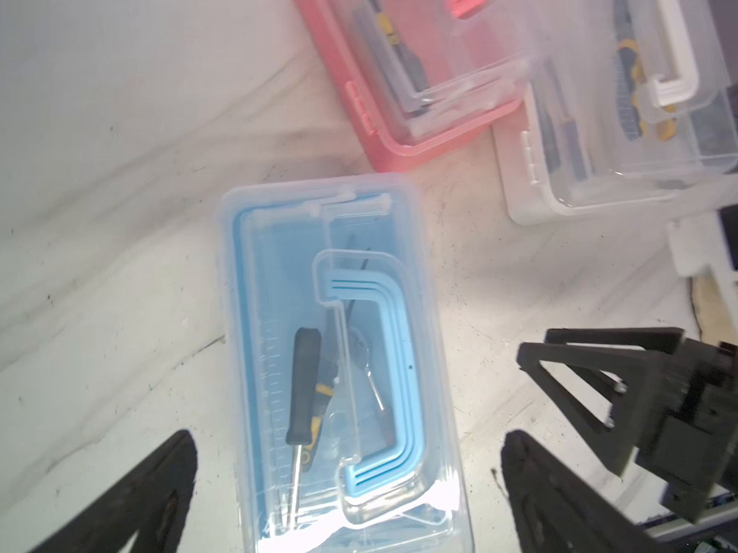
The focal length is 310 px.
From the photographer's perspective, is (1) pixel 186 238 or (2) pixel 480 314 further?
(2) pixel 480 314

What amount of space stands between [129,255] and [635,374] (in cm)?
41.1

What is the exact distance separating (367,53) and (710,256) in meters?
0.494

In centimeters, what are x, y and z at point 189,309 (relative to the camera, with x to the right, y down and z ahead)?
(-17.9, 3.1, 30.1)

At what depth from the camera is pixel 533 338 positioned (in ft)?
1.202

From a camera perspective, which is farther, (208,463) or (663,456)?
(208,463)

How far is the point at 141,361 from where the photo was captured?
28.8 cm

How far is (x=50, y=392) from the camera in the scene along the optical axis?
0.271m

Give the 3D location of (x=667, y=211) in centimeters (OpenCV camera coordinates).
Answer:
(39.2, -8.1, 42.4)

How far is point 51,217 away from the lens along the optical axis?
288mm

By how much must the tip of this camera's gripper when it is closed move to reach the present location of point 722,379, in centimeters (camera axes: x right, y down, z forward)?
(18.9, 0.2, 7.6)

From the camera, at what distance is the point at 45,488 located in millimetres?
262

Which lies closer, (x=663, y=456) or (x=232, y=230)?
(x=663, y=456)

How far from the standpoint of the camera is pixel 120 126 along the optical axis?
309 millimetres

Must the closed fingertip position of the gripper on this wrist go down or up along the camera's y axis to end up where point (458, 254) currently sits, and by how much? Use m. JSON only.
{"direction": "up", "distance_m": 0.073}

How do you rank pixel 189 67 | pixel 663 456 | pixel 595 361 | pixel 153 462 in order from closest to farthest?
pixel 153 462
pixel 663 456
pixel 595 361
pixel 189 67

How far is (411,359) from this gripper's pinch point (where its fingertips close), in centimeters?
11.9

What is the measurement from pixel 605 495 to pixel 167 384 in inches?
18.87

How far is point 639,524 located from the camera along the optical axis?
36.3 centimetres

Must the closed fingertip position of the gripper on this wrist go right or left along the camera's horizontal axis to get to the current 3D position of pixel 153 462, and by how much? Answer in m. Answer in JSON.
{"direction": "left", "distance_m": 0.051}

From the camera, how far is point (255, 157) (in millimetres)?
332

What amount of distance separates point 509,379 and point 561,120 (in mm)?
258

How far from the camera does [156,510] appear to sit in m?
0.076

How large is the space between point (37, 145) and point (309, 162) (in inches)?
10.58

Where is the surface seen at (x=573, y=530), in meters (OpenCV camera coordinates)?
(0.044, 0.052, 0.070)

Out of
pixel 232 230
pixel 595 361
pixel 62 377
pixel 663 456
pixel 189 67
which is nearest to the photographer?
pixel 663 456

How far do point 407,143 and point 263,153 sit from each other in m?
0.157
